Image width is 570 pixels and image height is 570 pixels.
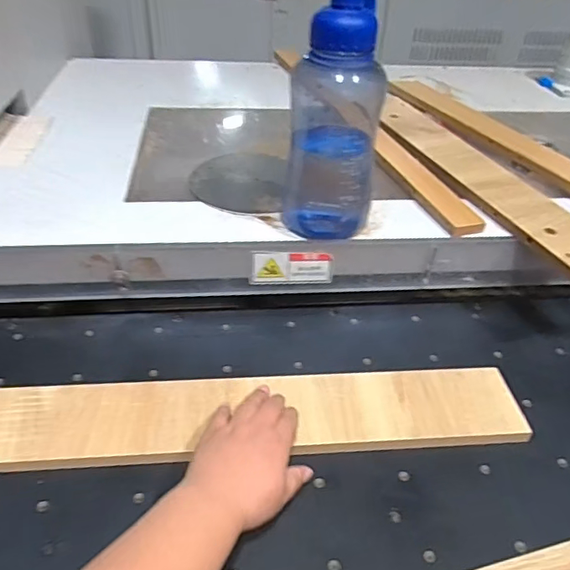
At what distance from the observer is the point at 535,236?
60.3 centimetres

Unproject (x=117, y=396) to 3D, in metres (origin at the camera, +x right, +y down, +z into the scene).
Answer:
(-0.171, 0.114, 0.527)

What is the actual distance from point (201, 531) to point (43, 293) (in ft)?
1.233

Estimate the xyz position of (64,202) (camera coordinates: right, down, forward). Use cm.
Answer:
(-27.6, -10.3, 64.9)

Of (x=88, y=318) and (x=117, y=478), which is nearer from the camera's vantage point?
(x=117, y=478)

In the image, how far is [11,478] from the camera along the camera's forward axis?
465mm

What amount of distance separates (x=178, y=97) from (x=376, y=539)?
80.3cm

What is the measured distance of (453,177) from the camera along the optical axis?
0.713m

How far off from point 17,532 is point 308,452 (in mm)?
257

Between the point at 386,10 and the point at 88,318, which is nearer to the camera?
the point at 88,318

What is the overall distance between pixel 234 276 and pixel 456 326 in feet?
0.955

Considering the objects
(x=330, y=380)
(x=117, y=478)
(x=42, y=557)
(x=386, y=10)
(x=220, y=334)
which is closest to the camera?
(x=42, y=557)

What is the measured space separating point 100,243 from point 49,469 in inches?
9.53

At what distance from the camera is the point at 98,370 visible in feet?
1.886

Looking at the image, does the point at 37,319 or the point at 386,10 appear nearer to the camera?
the point at 37,319

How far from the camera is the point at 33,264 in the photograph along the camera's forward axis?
0.580m

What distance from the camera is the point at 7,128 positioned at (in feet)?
2.611

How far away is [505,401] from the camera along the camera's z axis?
540mm

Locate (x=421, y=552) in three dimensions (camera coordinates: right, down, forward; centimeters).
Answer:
(11.6, 22.7, 43.4)

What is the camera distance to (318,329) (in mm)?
646

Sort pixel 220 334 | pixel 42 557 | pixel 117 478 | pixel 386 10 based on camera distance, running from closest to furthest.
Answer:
1. pixel 42 557
2. pixel 117 478
3. pixel 220 334
4. pixel 386 10

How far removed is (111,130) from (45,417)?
0.484m

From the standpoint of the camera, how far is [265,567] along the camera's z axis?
41.9 cm
